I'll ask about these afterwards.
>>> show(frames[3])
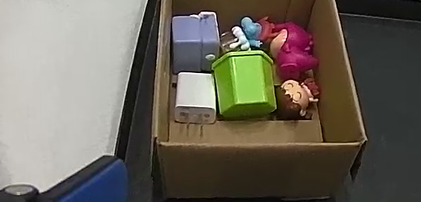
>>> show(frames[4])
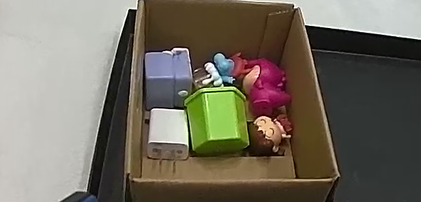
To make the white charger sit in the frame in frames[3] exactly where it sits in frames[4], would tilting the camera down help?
no

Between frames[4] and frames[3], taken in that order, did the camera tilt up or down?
down

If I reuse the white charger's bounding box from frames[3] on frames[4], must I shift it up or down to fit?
down

